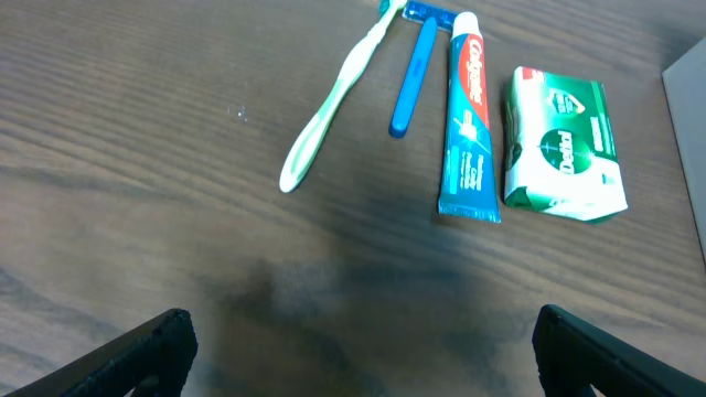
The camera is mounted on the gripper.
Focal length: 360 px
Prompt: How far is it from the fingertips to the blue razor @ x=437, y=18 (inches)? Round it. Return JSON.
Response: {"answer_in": 9}

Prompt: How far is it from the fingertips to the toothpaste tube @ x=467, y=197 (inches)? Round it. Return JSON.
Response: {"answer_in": 5}

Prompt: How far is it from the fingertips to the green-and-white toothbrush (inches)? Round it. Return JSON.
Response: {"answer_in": 4}

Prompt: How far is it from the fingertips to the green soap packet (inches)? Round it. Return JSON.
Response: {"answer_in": 6}

